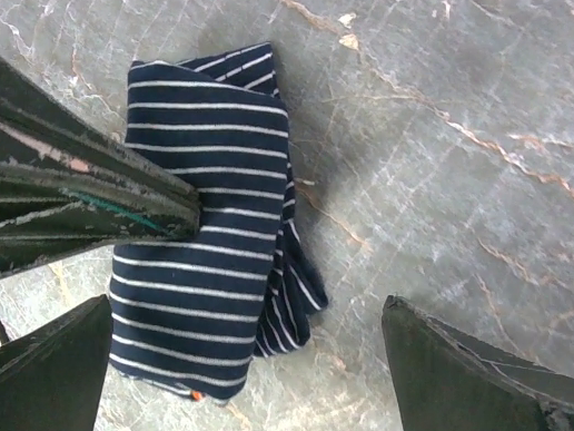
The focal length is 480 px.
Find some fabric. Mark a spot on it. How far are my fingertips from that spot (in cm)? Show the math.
Where the fingertips would meet: pixel (247, 306), depth ≈ 15.0 cm
Fabric: pixel (217, 294), depth ≈ 14.8 cm
Forward = object depth - fingertip depth = 14.8 - 15.0 = -0.2 cm
Right of the fingertips ≈ -0.9 cm
Down from the fingertips ≈ -0.4 cm
Distance = sqrt(forward^2 + right^2 + down^2) = sqrt((-0.2)^2 + (-0.9)^2 + (-0.4)^2) = 1.0 cm
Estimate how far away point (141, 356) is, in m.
0.156
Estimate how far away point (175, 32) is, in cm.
18.9
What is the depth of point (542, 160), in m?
0.143
